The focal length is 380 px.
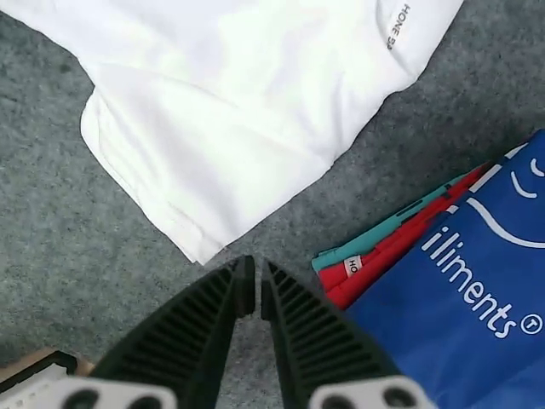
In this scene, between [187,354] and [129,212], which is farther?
[129,212]

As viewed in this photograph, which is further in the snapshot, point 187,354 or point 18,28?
point 18,28

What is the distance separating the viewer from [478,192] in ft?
0.689

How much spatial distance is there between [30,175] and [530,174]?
0.281 meters

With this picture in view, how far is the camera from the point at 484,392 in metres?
0.227

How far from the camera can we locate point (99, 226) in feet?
0.785

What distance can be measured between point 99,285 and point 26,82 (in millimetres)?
129

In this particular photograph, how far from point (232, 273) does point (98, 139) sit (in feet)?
0.465

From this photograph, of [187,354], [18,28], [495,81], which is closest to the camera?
[187,354]

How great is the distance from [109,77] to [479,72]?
0.212 metres

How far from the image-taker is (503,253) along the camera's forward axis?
0.215 metres

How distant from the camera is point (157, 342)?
9.0 cm

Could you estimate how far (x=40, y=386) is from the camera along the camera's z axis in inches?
9.88

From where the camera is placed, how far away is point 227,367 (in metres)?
0.280

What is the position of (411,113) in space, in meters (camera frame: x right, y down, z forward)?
(0.080, -0.056, 0.235)

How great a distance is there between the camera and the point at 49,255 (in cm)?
24.2

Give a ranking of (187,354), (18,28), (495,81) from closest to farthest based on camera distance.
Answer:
(187,354) → (18,28) → (495,81)

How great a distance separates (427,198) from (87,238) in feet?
0.704

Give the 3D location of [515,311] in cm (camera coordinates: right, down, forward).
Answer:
(13.8, 6.3, 22.6)

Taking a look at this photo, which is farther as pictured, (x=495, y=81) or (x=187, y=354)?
(x=495, y=81)

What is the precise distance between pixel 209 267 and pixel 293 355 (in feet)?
0.565

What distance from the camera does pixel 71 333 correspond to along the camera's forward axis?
260 millimetres

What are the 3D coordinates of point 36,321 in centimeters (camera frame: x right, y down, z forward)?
(-16.3, 7.8, 25.5)
